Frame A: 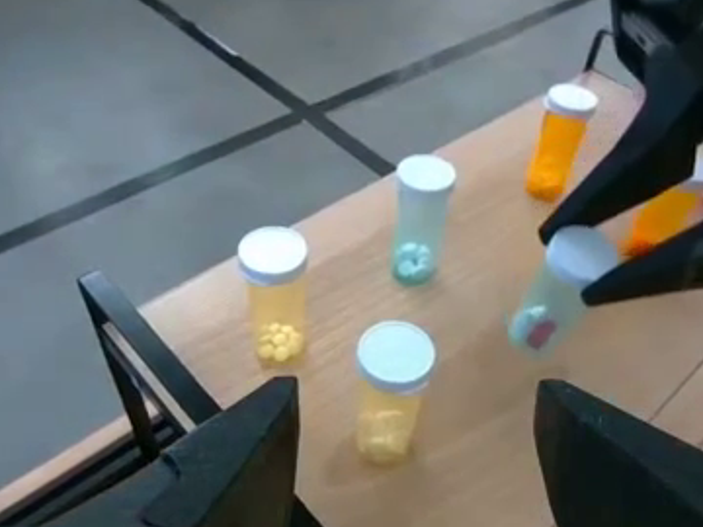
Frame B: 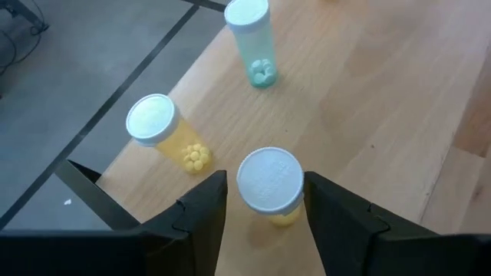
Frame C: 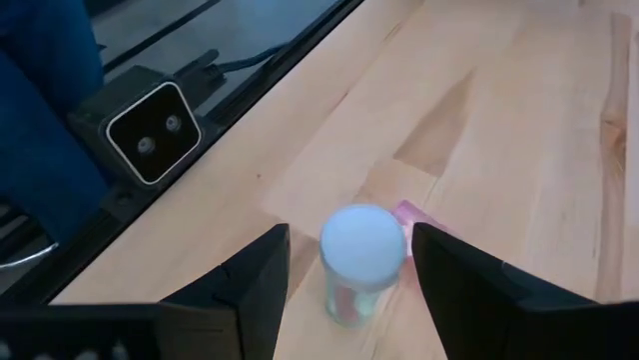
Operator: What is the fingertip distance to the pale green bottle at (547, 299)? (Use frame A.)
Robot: My estimate: 6.7in.
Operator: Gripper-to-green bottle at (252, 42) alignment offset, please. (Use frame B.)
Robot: Jog 0.3in left and 2.4in up.
